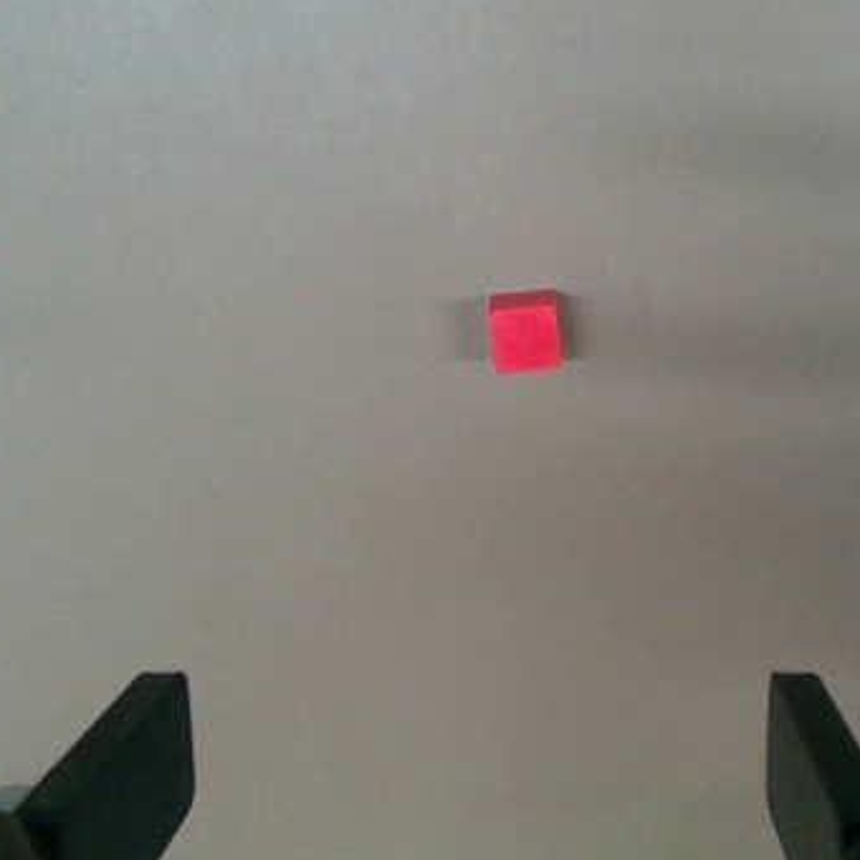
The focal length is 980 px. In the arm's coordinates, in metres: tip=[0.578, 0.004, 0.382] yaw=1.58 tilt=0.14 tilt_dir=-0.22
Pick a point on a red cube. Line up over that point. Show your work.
Red cube: at (527, 342)
Going straight down, the gripper lands at: (544, 335)
Offset right in the image ≈ -0.009 m
Offset up in the image ≈ -0.004 m
Image right, in the arm's axes = (cos(yaw), sin(yaw)) = (cos(1.58), sin(1.58)) = (-0.009, 1.000)
Image up, in the arm's axes = (-sin(yaw), cos(yaw)) = (-1.000, -0.009)
Move = offset right × image right + offset up × image up = -0.009 × (-0.009, 1.000) + (-0.004) × (-1.000, -0.009) = (0.004, -0.009) m
New position = tip + move = (0.578, 0.004) + (0.004, -0.009) = (0.582, -0.005) m
Length of the move = √(0.004² + (-0.009)²) = 0.010 m
Lined up before the move (within 0.02 m)? 0.010 < 0.02, so yes
